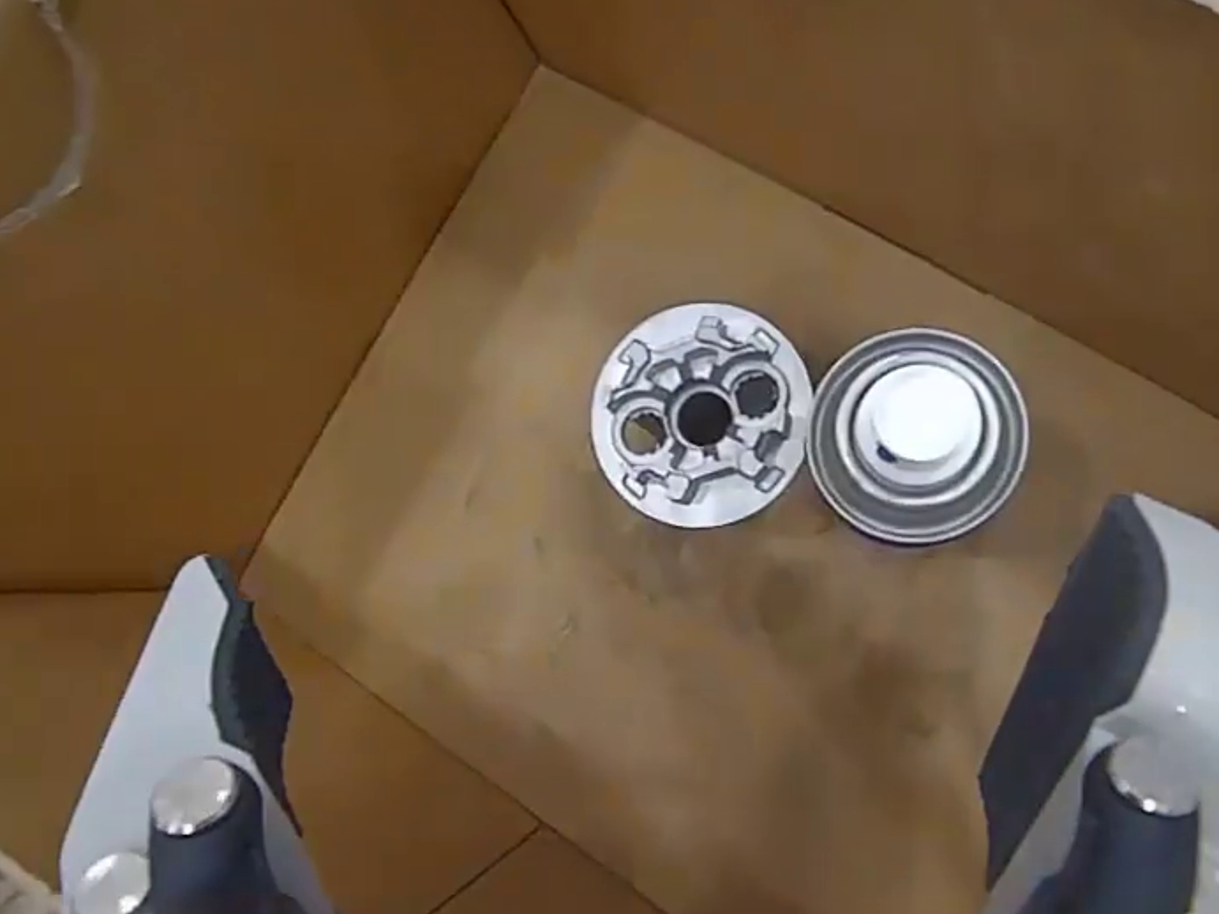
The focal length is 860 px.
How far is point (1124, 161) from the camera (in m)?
0.151
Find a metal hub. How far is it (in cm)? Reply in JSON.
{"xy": [706, 396], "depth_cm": 21.6}
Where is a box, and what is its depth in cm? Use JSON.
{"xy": [189, 66], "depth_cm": 18.9}
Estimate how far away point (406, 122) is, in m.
0.254
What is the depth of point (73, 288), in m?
0.194
